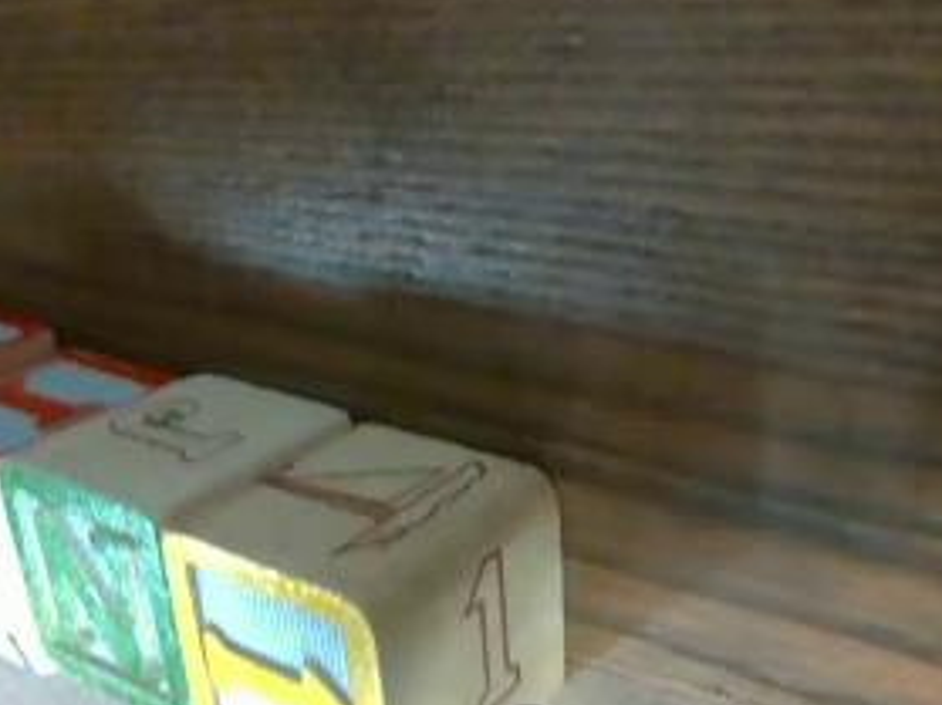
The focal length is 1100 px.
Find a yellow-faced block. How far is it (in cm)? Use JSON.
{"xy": [366, 575], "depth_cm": 10.5}
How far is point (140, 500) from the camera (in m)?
0.12
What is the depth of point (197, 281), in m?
0.15
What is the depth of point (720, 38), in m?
0.10
